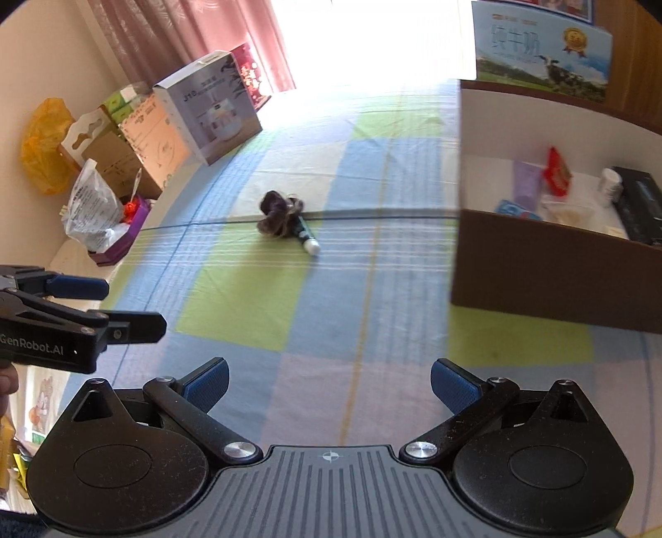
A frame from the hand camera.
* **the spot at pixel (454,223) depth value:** 31.6 centimeters
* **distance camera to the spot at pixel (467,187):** 33.3 centimeters
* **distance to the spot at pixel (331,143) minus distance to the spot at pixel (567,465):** 41.4 centimeters
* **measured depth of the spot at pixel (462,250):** 20.1 centimeters
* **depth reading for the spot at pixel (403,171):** 37.9 centimeters
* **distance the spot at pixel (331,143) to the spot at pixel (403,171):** 14.3 centimeters
